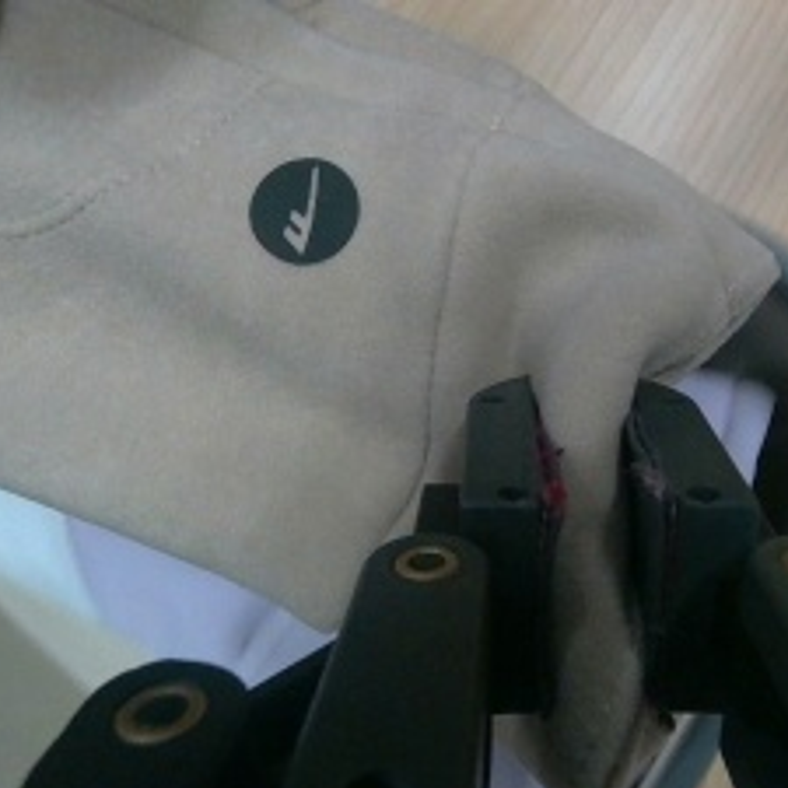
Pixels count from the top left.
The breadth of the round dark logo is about 0.8 in.
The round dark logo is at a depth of 5.8 in.
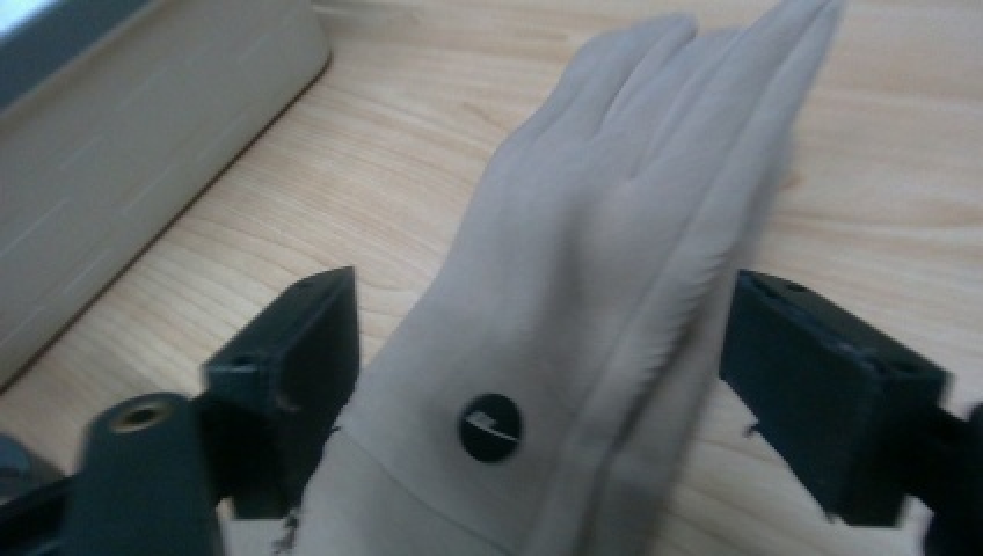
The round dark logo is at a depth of 5.0 in.
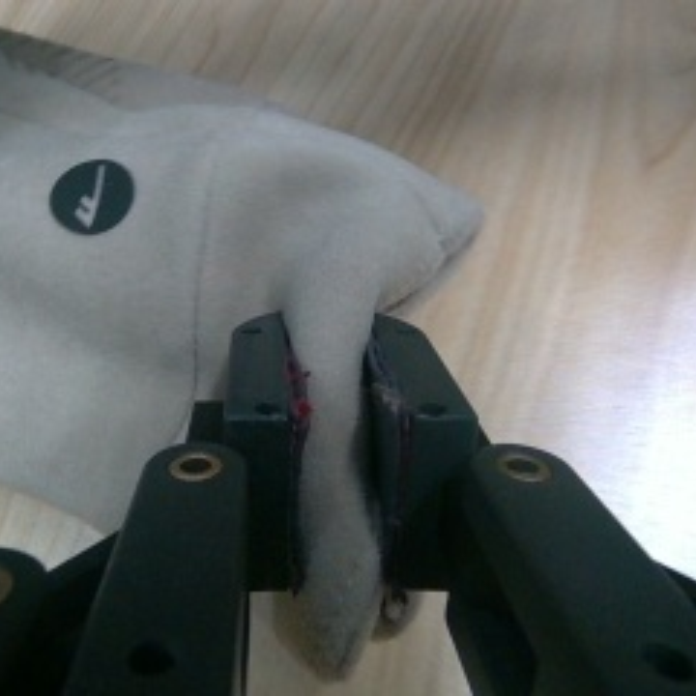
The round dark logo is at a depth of 5.4 in.
